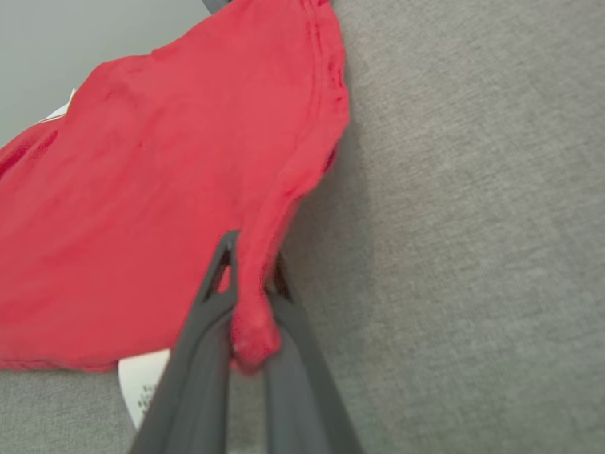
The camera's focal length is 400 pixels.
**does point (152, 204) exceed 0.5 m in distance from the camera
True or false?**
false

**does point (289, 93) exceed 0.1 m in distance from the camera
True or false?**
true

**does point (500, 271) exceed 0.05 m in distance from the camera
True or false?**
true

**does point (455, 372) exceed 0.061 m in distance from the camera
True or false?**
true

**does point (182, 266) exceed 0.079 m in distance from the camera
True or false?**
true

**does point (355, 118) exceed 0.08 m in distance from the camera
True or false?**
true

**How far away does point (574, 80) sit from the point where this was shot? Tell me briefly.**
0.15 m.

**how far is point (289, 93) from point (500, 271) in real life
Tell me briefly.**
Roughly 0.12 m in a straight line.

